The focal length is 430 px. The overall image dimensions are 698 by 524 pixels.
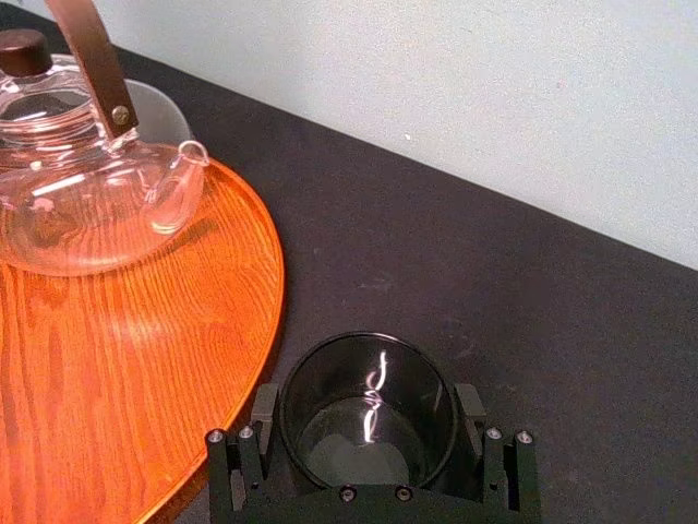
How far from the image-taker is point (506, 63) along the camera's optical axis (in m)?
0.284

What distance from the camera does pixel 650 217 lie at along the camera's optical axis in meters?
0.294

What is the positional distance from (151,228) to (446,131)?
22.9cm

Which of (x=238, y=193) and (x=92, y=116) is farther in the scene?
(x=238, y=193)

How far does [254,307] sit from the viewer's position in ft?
0.845

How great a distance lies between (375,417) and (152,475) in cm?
10.5

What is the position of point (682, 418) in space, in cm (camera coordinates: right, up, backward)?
(17.2, -7.8, -22.1)

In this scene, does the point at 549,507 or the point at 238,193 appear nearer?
the point at 549,507

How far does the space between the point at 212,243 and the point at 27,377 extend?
126 millimetres

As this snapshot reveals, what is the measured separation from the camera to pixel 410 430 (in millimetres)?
193

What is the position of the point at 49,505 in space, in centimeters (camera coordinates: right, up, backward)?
(-13.0, -10.2, -18.4)

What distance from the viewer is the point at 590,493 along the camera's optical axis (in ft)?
0.640

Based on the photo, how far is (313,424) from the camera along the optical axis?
196mm

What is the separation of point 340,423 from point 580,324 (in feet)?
0.531

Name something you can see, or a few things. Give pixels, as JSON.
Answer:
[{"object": "glass", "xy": [371, 377]}]

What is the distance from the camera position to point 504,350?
0.808ft

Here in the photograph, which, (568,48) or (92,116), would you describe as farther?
(568,48)

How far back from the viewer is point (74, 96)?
0.758ft
